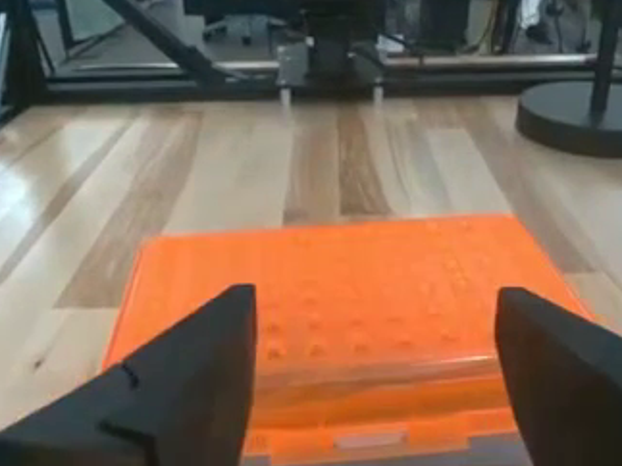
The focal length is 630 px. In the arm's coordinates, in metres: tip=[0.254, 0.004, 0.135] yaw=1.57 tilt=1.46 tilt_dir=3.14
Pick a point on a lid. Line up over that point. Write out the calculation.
Lid: pixel (380, 388)
Where the gripper would land: below the picture
Gap right in the picture ≈ 0.014 m
Gap up in the picture ≈ 0.099 m
Picture right, in the arm's axes = (cos(yaw), sin(yaw)) = (cos(1.57), sin(1.57)) = (0.001, 1.000)
Picture up, in the arm's axes = (-sin(yaw), cos(yaw)) = (-1.000, 0.001)
Move = gap right · picture right + gap up · picture up = 0.014 · (0.001, 1.000) + 0.099 · (-1.000, 0.001) = (-0.099, 0.014) m
Target = tip + move = (0.254, 0.004) + (-0.099, 0.014) = (0.155, 0.018) m
Distance to move = √((-0.099)² + 0.014²) = 0.100 m
Lined up before moving (within 0.02 m)? 0.100 ≥ 0.02, so no
